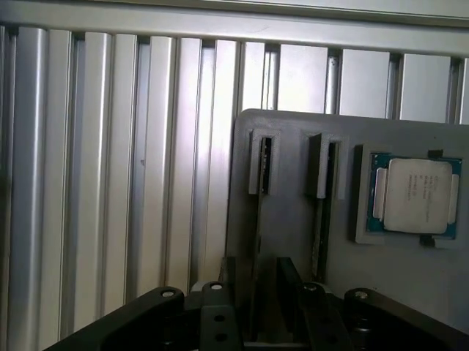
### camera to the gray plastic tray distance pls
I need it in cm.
17.9

